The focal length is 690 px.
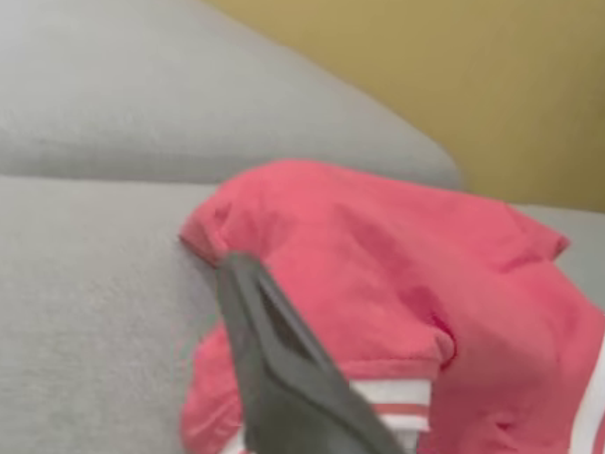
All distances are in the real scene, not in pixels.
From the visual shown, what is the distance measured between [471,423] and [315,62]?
0.985m

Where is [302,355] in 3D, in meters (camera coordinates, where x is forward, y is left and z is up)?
(0.089, 0.000, -0.016)

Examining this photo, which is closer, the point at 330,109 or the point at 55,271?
the point at 55,271

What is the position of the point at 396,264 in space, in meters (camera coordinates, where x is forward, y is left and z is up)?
(0.253, -0.030, -0.013)

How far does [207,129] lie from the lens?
0.675 m

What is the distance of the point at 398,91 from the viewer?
1013 mm

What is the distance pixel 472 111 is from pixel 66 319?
71.9 cm

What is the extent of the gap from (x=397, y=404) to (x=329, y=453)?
0.143 m

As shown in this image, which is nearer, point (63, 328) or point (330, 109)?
point (63, 328)

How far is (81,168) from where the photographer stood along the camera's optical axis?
0.583m

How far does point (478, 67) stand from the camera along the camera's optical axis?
906 mm

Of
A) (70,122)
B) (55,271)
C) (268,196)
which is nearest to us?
(268,196)

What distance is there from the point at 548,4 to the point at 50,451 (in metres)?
0.775

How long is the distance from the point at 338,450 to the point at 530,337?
0.708 feet

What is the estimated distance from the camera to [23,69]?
0.679 meters

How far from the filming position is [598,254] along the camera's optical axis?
54.9 cm

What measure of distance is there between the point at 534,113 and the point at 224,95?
1.103 feet

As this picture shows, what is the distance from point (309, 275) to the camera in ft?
0.752

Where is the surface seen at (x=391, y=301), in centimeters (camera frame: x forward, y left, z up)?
(23.7, -2.7, -2.4)

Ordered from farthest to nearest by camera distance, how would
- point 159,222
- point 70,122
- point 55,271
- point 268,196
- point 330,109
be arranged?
point 330,109 > point 70,122 > point 159,222 > point 55,271 > point 268,196

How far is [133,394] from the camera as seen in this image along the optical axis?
0.803 feet

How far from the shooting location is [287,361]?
0.282 feet

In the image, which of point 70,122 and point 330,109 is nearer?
point 70,122
